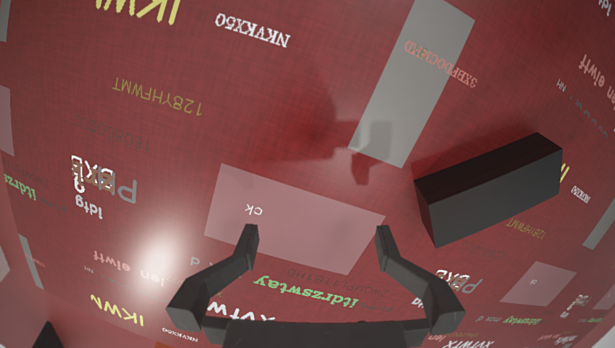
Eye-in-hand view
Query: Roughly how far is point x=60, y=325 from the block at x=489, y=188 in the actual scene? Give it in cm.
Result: 263.0 cm
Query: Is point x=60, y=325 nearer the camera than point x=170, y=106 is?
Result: No
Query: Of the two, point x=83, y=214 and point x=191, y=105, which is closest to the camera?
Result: Point x=191, y=105
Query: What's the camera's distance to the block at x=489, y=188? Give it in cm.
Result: 16.4 cm
